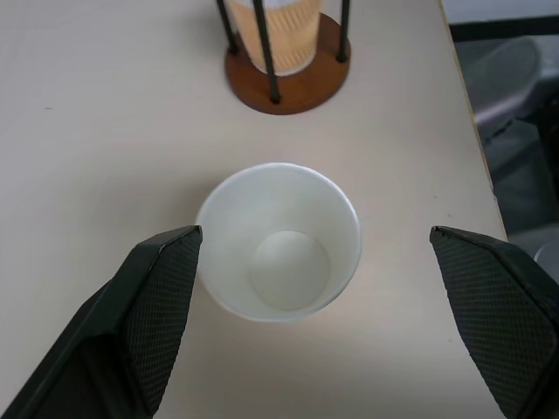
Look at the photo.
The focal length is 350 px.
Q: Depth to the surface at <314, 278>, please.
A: Approx. 9.0 inches
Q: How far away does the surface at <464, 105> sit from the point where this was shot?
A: Approx. 10.5 inches
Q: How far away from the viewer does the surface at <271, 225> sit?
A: Approx. 8.9 inches
